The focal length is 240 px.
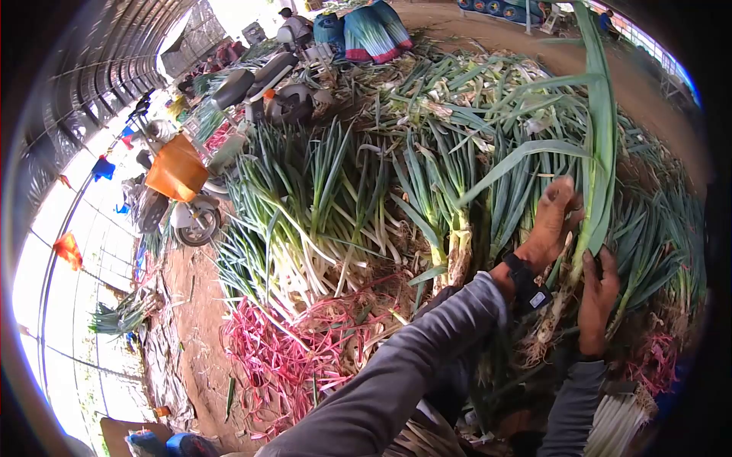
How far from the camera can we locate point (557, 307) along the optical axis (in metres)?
0.305

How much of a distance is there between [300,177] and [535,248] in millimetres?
862

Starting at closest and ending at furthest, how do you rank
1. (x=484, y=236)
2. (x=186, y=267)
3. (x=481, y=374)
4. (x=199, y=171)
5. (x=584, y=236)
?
(x=584, y=236), (x=481, y=374), (x=484, y=236), (x=199, y=171), (x=186, y=267)

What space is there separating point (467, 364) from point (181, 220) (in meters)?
1.543

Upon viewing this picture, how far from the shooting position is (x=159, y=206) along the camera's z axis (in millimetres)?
886

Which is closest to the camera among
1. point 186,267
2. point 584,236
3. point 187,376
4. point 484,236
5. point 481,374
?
point 584,236

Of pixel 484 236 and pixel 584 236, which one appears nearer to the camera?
pixel 584 236

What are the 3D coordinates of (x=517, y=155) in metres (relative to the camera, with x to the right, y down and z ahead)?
(0.251, -0.133, 0.309)

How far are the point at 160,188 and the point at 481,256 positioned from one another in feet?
4.613

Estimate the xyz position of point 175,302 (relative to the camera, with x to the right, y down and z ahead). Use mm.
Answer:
(-1419, 498, 1284)

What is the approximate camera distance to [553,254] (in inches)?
11.17

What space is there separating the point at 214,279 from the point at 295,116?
1.137 m

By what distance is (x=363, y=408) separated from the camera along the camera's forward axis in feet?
0.639

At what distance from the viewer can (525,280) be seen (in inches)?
11.41

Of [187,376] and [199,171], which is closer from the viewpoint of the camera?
[199,171]

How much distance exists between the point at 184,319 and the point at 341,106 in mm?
1900

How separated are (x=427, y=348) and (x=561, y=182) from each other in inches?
13.91

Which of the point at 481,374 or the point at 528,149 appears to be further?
the point at 481,374

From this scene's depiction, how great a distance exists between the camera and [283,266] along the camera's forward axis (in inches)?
33.69

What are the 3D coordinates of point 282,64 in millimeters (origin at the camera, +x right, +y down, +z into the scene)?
(-477, -996, 1033)

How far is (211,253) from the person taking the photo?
1339 millimetres

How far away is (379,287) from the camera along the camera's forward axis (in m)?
0.882

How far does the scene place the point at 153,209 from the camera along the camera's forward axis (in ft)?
2.769
